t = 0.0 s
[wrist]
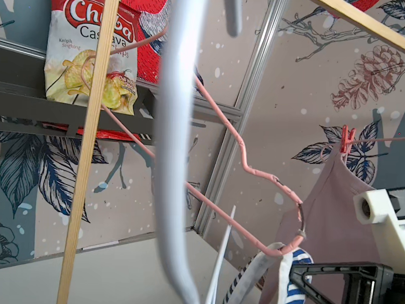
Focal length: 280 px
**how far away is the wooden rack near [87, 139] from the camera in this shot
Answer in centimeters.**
approx. 28.1 centimetres

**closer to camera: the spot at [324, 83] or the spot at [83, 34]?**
the spot at [83, 34]

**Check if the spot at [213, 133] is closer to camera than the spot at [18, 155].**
no

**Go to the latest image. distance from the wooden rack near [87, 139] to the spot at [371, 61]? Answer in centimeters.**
approx. 71.6 centimetres

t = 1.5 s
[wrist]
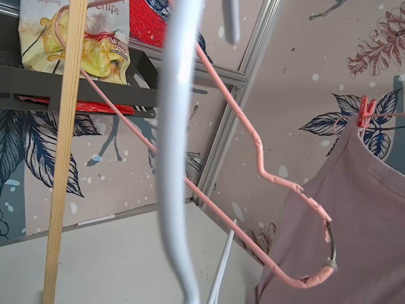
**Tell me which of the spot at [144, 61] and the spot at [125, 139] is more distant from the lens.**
the spot at [125, 139]

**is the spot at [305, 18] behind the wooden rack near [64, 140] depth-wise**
yes

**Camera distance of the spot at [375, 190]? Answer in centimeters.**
approx. 46.9 centimetres

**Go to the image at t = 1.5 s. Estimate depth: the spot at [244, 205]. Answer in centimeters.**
approx. 91.3 centimetres

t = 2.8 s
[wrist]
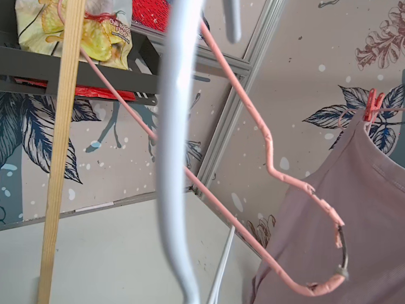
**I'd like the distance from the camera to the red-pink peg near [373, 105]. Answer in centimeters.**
approx. 52.7 centimetres

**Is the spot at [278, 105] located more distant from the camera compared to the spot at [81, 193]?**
yes

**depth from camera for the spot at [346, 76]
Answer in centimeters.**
approx. 70.5 centimetres

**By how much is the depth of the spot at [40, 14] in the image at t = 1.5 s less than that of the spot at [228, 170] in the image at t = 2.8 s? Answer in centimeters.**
55.2 centimetres

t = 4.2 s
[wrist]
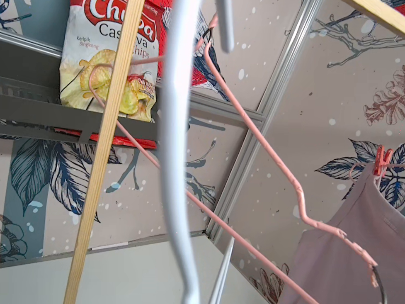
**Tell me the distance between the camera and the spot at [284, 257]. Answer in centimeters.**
approx. 84.0 centimetres

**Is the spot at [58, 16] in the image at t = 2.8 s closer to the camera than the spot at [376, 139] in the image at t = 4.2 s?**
yes

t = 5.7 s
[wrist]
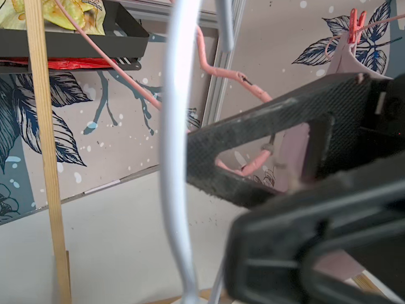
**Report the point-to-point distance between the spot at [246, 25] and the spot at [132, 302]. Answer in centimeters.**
approx. 73.4 centimetres

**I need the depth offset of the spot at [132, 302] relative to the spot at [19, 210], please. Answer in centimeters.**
approx. -14.0 centimetres

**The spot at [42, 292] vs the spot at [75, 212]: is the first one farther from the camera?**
no

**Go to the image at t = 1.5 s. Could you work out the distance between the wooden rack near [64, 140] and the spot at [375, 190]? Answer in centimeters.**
approx. 46.3 centimetres

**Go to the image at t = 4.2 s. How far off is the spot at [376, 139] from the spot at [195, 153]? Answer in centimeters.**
approx. 46.4 centimetres

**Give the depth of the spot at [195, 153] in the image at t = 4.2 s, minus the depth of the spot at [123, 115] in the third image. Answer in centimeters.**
15.5 centimetres

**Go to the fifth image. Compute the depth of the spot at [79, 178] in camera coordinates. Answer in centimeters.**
approx. 70.4 centimetres

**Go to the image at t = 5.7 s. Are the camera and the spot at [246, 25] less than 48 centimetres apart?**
no

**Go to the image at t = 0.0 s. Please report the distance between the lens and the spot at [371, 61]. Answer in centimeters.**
approx. 72.8 centimetres

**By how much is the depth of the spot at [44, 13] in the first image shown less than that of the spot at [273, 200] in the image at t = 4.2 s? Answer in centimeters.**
37.4 centimetres

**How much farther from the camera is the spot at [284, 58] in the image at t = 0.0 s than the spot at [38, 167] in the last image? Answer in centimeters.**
26.2 centimetres

